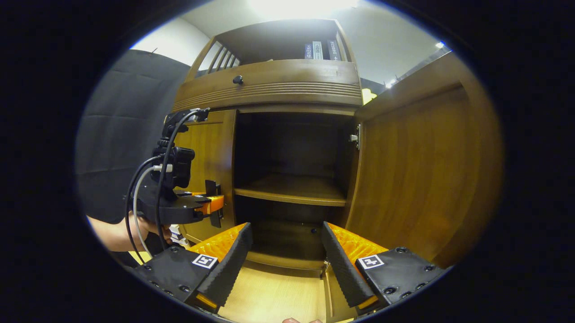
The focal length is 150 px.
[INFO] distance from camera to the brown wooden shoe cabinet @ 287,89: 0.278 m
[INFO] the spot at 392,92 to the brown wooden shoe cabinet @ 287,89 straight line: 0.221 m
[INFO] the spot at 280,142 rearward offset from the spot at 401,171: 0.542 m
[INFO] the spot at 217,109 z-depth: 0.314 m
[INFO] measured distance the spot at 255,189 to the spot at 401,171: 0.325 m
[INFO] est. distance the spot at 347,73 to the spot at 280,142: 0.468 m
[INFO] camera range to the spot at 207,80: 0.307 m
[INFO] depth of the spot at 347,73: 0.250 m
